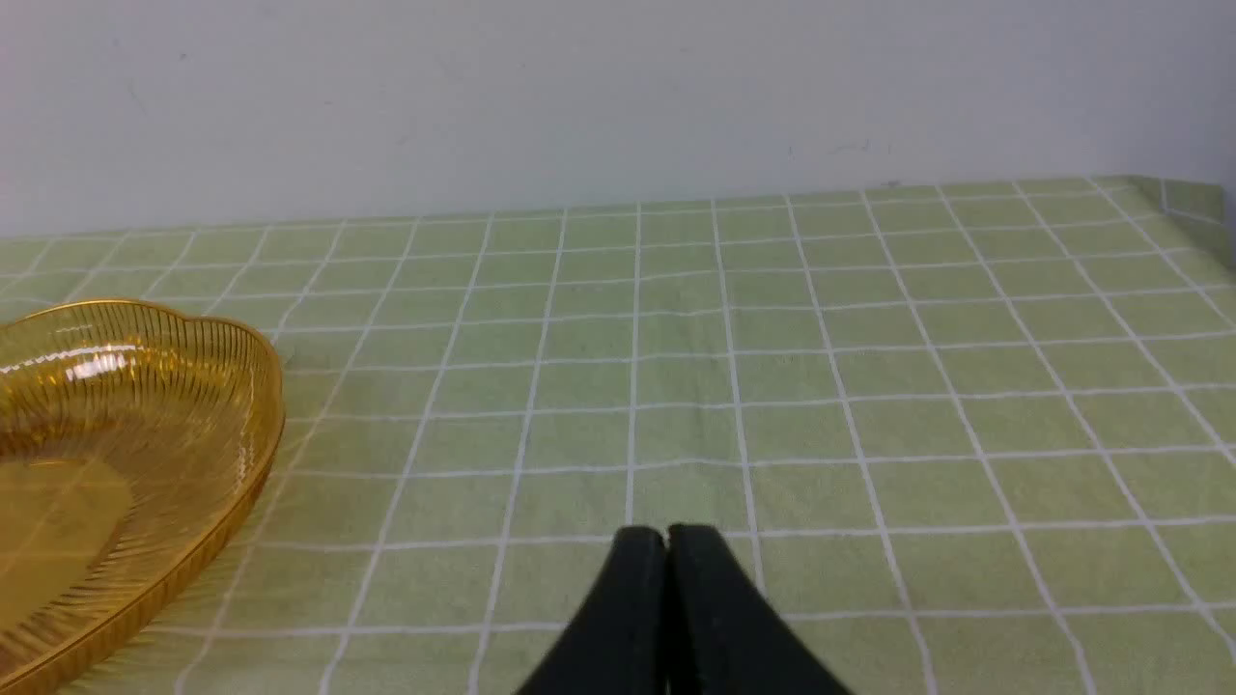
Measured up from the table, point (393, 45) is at 11cm.
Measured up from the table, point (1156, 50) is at 8cm.
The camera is 24cm above the table.
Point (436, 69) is 9cm above the table.
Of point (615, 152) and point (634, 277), point (615, 152) is higher.
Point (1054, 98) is 5cm above the table.
